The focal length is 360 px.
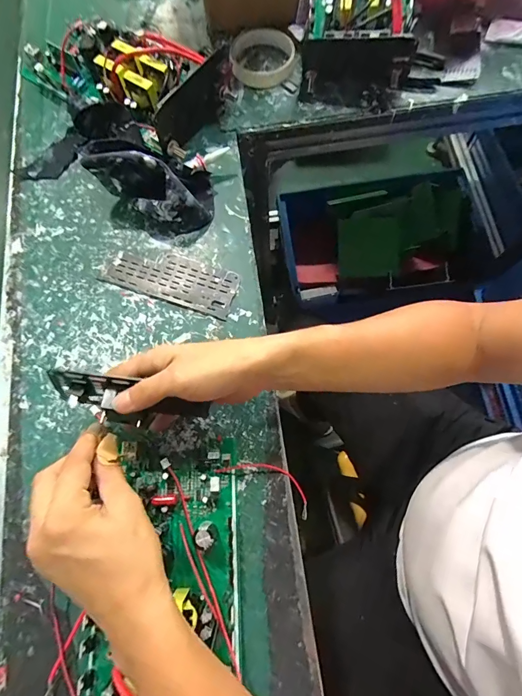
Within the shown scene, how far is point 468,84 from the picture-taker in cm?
46.1

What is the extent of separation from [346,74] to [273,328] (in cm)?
74.6

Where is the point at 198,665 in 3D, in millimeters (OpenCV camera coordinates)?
(-40, 202, 227)

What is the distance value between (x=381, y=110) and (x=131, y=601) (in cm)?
56.6

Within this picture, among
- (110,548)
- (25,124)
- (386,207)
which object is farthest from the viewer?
(386,207)

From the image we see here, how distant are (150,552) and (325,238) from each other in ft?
3.035

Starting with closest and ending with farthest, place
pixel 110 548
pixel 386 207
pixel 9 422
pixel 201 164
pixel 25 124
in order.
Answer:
1. pixel 110 548
2. pixel 9 422
3. pixel 201 164
4. pixel 25 124
5. pixel 386 207

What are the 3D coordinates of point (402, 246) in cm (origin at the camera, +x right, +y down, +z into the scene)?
(40.7, -29.2, 102.2)

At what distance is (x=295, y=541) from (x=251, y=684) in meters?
0.114

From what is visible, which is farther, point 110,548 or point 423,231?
point 423,231

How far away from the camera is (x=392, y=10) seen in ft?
1.337

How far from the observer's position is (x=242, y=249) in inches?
16.27

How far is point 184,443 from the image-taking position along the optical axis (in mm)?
354

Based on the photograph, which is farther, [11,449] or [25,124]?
[25,124]

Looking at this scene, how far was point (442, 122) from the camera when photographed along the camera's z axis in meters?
0.484

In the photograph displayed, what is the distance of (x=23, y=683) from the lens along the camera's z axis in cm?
30.2

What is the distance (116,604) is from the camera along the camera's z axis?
0.222 meters

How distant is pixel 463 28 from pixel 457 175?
0.606 m

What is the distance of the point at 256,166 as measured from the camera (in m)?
0.521

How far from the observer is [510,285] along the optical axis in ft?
2.659

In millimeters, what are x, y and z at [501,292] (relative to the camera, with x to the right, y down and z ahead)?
(553, -127, 819)

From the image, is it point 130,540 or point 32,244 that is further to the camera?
point 32,244

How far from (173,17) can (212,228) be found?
1.166 feet
